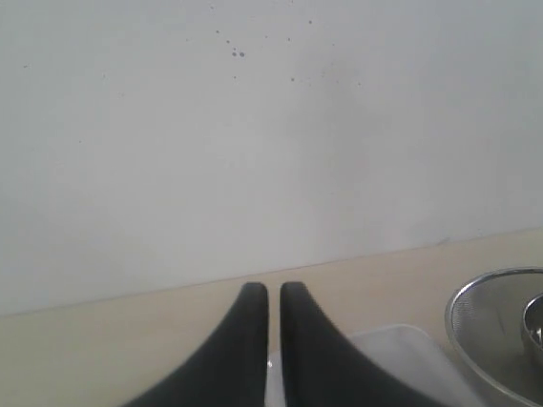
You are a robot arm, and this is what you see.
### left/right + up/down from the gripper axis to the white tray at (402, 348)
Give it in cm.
Right: 13.2 cm; down: 24.1 cm

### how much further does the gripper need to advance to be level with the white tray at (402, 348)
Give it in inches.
12.3 in

